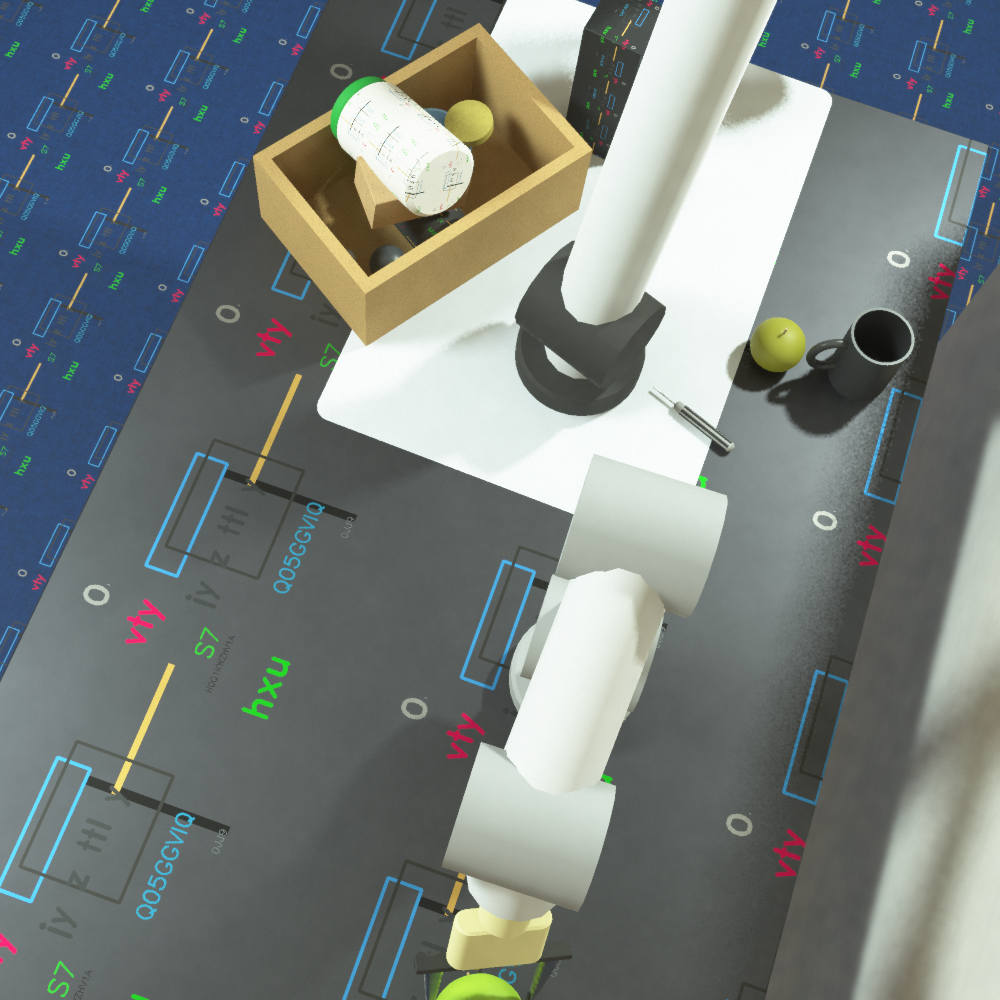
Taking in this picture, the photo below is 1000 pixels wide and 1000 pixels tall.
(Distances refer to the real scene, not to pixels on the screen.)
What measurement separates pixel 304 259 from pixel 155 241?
3.016ft

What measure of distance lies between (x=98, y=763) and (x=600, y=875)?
500 mm

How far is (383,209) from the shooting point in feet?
5.17

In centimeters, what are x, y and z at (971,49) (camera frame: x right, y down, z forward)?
(85.6, -81.8, 275.6)

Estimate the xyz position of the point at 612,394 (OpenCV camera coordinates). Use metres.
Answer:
(0.120, -0.113, 1.619)

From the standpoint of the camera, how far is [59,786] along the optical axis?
1465 millimetres

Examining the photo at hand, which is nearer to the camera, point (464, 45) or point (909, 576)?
point (464, 45)

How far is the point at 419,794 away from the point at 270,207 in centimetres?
65.1

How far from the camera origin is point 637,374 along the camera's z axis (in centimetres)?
163.2

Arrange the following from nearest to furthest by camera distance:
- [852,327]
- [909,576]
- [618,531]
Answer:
[618,531], [852,327], [909,576]

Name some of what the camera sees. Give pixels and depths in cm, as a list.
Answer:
- cap [470,122]: 166.4 cm
- screwdriver [700,424]: 164.0 cm

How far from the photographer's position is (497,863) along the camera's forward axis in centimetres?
111.7

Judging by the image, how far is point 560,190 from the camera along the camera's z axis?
5.442 feet

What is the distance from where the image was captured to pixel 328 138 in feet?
5.36

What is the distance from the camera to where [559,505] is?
160.7cm

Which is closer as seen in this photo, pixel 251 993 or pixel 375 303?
pixel 251 993

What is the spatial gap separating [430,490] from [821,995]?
69.4cm

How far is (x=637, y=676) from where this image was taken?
1.16 m
